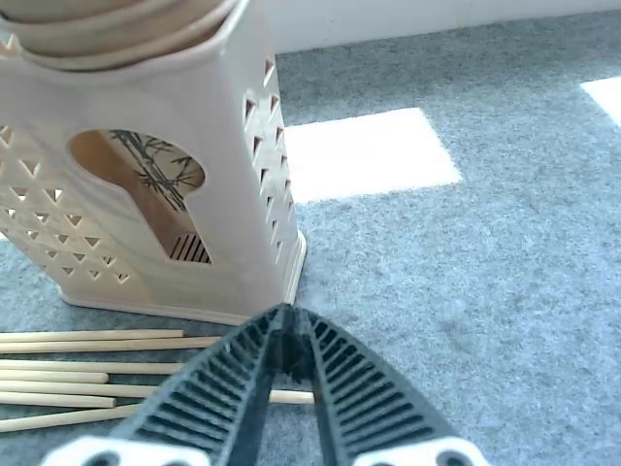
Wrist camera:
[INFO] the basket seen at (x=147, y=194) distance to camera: 17.4 centimetres.
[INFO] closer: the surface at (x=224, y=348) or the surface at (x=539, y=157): The surface at (x=224, y=348).
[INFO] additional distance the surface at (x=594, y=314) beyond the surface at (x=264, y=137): 6.2 centimetres.
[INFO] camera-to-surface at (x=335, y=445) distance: 7.4 centimetres.
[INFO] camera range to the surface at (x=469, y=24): 43.6 centimetres.
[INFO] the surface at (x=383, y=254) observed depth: 26.8 centimetres.
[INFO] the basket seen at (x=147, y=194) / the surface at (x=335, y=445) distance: 13.4 centimetres.
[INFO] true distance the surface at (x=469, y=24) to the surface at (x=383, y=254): 29.7 centimetres.
